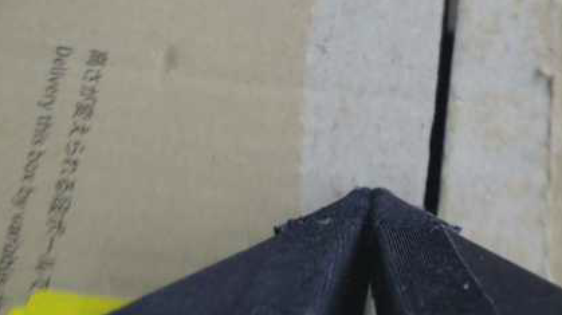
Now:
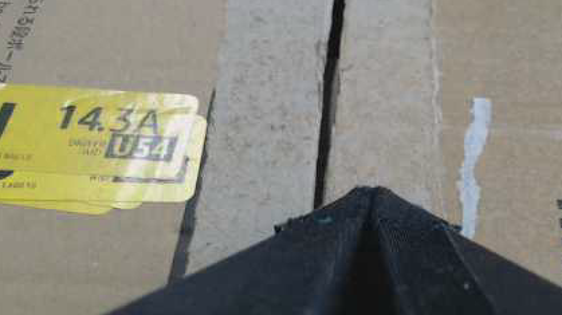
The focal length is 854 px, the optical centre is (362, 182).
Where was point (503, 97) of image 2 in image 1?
out of view
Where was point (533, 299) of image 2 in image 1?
on the gripper
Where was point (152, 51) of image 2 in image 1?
out of view
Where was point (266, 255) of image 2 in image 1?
on the gripper
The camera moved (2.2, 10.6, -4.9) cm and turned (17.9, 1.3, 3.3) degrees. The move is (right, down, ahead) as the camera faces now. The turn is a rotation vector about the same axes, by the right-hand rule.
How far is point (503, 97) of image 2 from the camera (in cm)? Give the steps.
In image 1: out of view, so can't triangulate
Depth by eye ≈ 18.2 cm
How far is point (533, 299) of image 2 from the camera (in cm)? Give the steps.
In image 1: it moves with the camera, so can't triangulate
Depth by eye ≈ 8.9 cm
